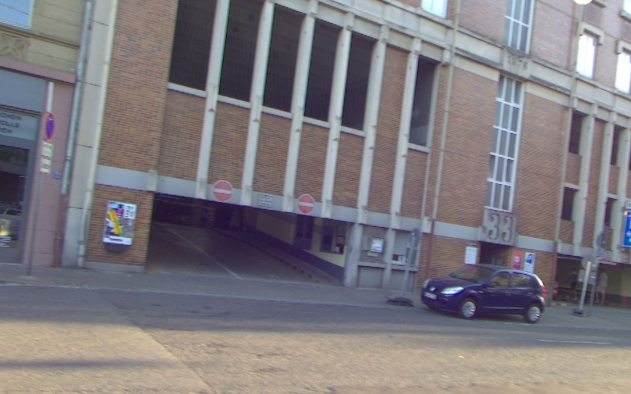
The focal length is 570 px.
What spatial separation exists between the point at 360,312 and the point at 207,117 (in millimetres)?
6995

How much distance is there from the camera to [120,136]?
1560 cm

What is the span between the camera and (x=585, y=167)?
920 inches

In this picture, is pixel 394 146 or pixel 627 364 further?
pixel 394 146

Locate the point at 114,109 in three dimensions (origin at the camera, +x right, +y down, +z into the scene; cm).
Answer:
(-508, -213, 1554)

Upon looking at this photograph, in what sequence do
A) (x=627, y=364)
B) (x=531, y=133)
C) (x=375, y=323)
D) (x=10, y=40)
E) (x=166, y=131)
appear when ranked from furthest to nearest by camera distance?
(x=531, y=133) → (x=166, y=131) → (x=10, y=40) → (x=375, y=323) → (x=627, y=364)

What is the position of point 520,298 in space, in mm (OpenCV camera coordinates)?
(5995, 2845, 16144)

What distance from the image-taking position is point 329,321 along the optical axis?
10976 millimetres

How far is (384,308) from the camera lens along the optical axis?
15204 millimetres

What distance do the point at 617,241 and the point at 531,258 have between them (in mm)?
5408

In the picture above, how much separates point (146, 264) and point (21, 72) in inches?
208

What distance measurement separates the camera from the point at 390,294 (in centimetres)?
1838

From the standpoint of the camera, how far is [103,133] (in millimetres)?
15418

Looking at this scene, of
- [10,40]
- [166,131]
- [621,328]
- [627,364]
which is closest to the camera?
[627,364]

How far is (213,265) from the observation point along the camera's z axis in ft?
62.2

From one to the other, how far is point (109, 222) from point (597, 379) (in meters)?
12.0

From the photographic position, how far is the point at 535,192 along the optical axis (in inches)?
871

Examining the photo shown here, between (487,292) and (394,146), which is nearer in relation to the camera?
(487,292)

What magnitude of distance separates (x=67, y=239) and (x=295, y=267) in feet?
26.6

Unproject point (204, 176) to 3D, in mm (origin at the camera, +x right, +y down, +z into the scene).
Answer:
(-3036, -520, 16400)

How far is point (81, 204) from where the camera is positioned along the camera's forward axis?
15130mm

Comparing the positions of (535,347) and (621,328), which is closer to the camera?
(535,347)

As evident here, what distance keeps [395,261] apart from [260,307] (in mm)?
8494
